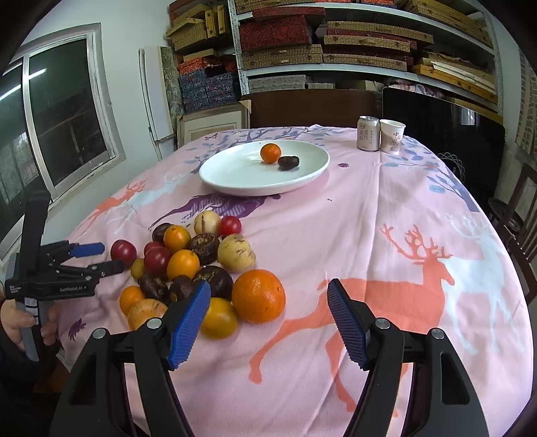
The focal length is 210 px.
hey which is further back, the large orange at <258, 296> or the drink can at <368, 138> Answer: The drink can.
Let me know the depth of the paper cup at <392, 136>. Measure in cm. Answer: 42.0cm.
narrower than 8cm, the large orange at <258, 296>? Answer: Yep.
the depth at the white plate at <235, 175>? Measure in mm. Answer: 408mm.
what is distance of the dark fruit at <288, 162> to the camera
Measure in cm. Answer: 38.3cm.
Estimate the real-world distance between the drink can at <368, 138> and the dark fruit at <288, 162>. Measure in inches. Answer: 10.1in.
